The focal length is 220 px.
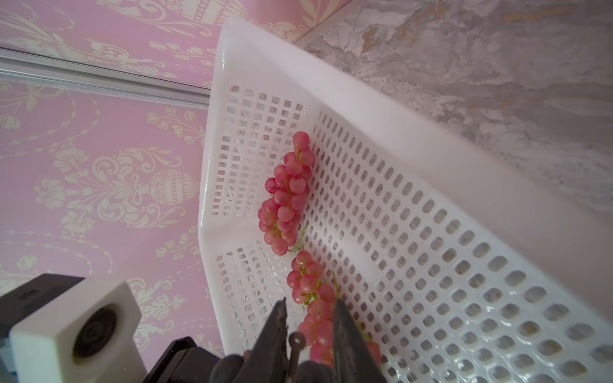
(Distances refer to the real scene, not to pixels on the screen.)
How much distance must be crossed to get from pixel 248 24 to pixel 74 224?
536 mm

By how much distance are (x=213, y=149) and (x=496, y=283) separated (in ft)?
0.874

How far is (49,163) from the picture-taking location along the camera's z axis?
403 millimetres

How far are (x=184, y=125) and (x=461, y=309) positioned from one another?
0.597m

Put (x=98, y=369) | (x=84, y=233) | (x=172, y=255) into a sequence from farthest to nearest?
(x=172, y=255) > (x=84, y=233) > (x=98, y=369)

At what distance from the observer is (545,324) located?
11.8cm

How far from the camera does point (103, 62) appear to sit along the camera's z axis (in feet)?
1.271

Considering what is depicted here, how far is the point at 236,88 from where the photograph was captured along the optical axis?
0.213m

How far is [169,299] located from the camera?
55.0 centimetres

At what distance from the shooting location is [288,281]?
0.845 feet

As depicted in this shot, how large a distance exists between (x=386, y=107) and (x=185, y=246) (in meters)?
0.614

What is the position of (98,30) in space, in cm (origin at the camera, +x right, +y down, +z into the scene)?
(-28.2, -20.4, 29.1)

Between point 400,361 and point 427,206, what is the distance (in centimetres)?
12.8

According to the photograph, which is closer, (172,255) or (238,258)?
(238,258)

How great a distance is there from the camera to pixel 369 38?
0.633 ft

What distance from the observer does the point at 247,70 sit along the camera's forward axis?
7.98 inches

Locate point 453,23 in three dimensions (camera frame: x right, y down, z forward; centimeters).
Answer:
(9.7, -10.3, 14.2)

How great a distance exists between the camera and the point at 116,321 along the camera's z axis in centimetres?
10.5

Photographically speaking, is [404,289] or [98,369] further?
[404,289]

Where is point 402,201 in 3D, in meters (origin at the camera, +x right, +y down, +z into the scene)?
(0.076, 0.007, 0.173)

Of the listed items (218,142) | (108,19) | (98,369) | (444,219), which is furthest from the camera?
(108,19)

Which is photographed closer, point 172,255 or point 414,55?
point 414,55

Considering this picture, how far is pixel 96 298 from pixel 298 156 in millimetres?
186
